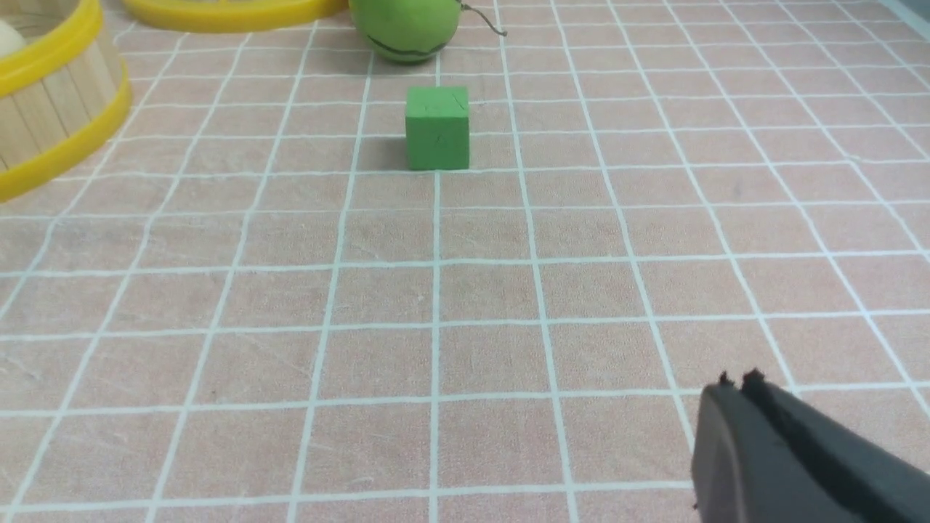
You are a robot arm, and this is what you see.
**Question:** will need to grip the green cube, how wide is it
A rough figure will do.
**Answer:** 4 cm.

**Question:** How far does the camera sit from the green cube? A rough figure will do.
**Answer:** 37 cm.

